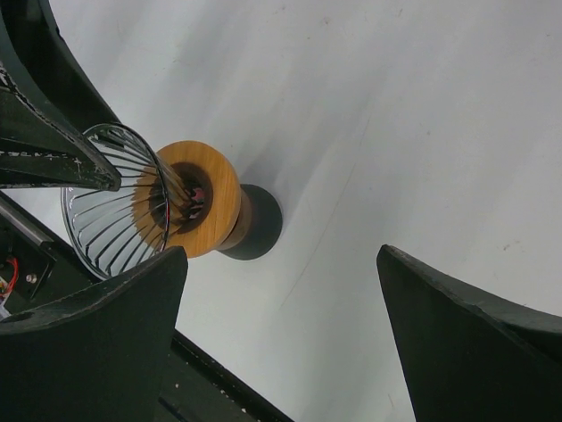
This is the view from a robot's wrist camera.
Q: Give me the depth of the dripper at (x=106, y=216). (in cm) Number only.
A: 26.9
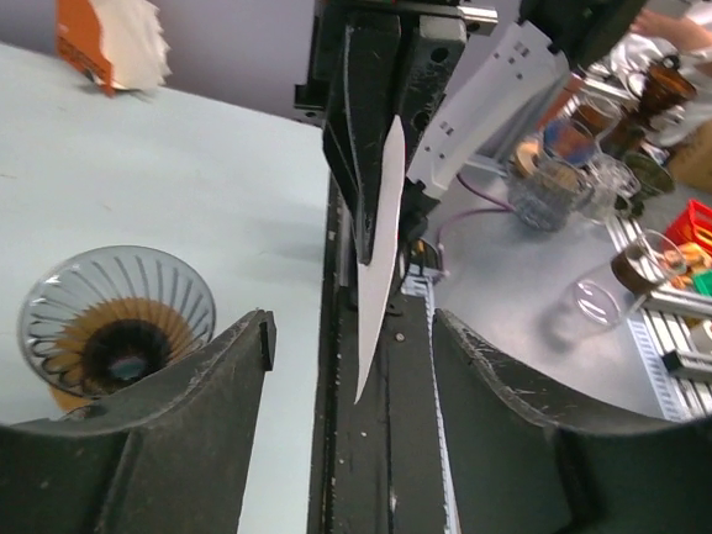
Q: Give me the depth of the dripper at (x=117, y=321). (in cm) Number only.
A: 34.5
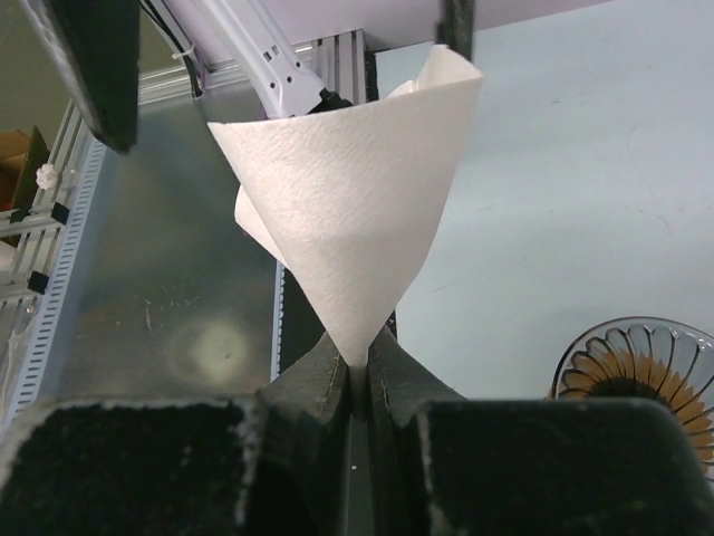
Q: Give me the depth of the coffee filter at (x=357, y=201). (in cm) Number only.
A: 7.0
